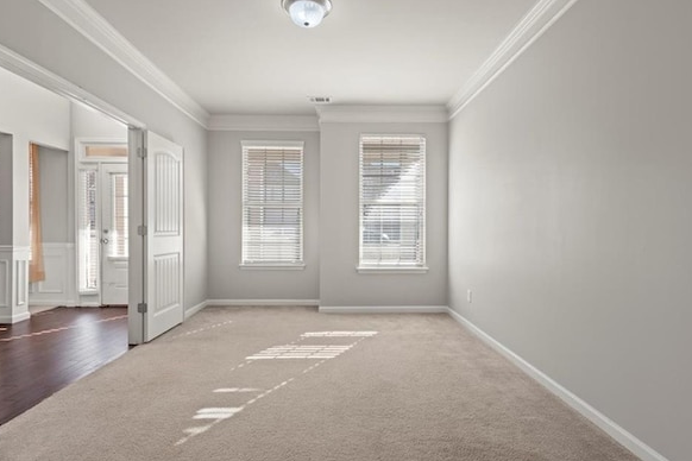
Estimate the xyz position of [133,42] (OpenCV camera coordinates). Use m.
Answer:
(-1.82, -1.62, 3.87)

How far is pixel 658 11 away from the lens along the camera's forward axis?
2.16 m

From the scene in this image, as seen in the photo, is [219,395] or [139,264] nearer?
[219,395]

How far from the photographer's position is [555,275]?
124 inches

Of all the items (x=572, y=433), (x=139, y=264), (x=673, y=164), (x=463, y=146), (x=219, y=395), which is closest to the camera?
(x=673, y=164)

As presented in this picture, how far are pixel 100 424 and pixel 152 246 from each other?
222 cm

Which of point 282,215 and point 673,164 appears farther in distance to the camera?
point 282,215

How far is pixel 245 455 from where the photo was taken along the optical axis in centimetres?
228

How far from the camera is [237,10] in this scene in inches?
132

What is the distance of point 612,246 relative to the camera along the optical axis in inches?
98.7

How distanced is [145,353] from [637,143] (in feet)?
13.5

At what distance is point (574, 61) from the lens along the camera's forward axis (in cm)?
290

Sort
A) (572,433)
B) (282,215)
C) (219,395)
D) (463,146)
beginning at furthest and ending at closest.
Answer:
(282,215), (463,146), (219,395), (572,433)

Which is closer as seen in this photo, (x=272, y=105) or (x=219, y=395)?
(x=219, y=395)

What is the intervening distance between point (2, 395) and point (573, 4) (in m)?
4.67

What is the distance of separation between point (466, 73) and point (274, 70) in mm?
1998

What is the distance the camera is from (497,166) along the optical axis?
4.23 metres

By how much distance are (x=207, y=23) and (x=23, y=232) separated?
4.14 m

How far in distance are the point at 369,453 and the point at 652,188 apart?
1.93m

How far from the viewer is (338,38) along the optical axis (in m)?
3.85

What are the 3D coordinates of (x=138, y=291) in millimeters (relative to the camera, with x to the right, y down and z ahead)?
(-2061, 608, 4462)

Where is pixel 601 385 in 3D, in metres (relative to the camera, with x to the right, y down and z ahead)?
(1.48, 0.90, 2.61)

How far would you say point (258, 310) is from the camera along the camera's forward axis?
6.27 m
